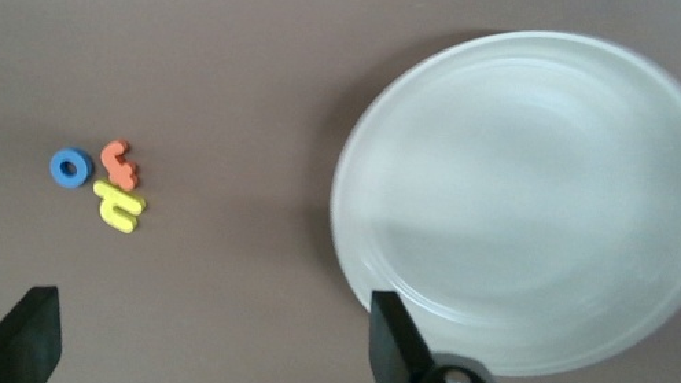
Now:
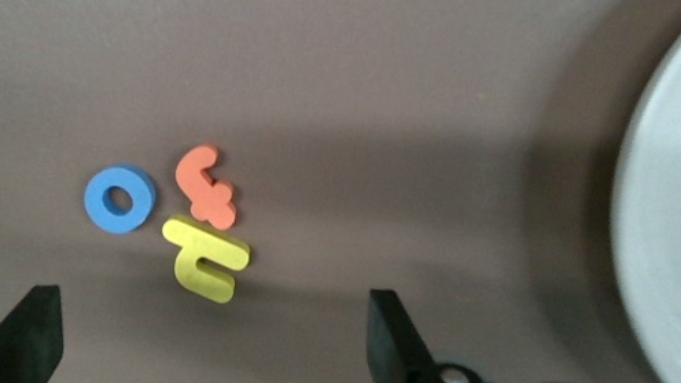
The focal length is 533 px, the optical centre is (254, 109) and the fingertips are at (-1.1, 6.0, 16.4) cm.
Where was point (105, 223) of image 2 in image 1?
[61, 181]
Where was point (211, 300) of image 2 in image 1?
[121, 230]
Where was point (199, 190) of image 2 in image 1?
[114, 167]
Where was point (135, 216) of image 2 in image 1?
[78, 178]
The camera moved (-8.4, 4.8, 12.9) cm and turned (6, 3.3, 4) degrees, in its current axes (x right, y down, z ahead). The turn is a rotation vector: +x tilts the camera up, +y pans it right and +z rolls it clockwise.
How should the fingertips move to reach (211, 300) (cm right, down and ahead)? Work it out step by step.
Same point in image 1: (121, 230)
Lens distortion: small
Corrected for the turn = (121, 230) rotated by (-6, -3.3, -4) degrees = (94, 303)
Parallax in x = 94 - 211 = -117 px
Pixels from centre = 94 - 254 = -160 px
Depth = (focal length * move right - pixels from centre * move ahead) / parallax = (533 * (-8.4) - (-160) * 12.9) / (-117) = (-4477.2 - (-2064)) / (-117) = -2413.2 / (-117) = 20.6 cm
Right of the camera = (x - centre x) * depth / focal length = (211 - 254) * 20.6 / 533 = -1.7 cm
Down from the camera = (y - centre y) * depth / focal length = (300 - 109) * 20.6 / 533 = 7.4 cm
Offset = (right, down, depth) - fingertips = (-1.7, 7.4, 20.6) - (-1.1, 6.0, 16.4) = (-0.6, 1.4, 4.2) cm
Between the fingers? no
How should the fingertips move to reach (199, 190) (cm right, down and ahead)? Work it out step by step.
Same point in image 1: (114, 167)
Lens distortion: small
Corrected for the turn = (114, 167) rotated by (-6, -3.3, -4) degrees = (84, 237)
Parallax in x = 84 - 199 = -115 px
Pixels from centre = 84 - 254 = -170 px
Depth = (focal length * move right - pixels from centre * move ahead) / parallax = (533 * (-8.4) - (-170) * 12.9) / (-115) = (-4477.2 - (-2193)) / (-115) = -2284.2 / (-115) = 19.9 cm
Right of the camera = (x - centre x) * depth / focal length = (199 - 254) * 19.9 / 533 = -2.1 cm
Down from the camera = (y - centre y) * depth / focal length = (190 - 109) * 19.9 / 533 = 3.0 cm
Offset = (right, down, depth) - fingertips = (-2.1, 3.0, 19.9) - (-1.1, 6.0, 16.4) = (-1.0, -3.0, 3.5) cm
Between the fingers? no
